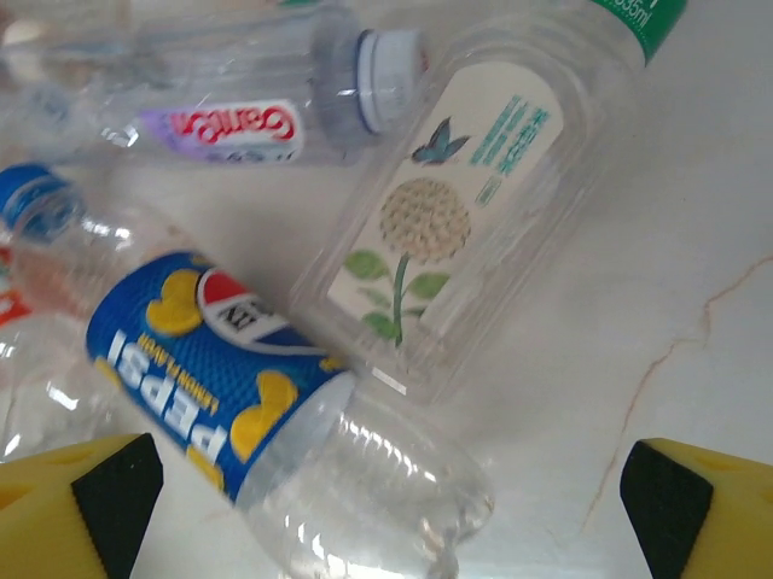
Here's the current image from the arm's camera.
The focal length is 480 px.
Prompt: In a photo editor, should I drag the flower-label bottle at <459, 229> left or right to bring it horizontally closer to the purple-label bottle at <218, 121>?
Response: left

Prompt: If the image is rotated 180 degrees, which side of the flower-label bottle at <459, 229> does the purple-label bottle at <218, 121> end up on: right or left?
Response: right

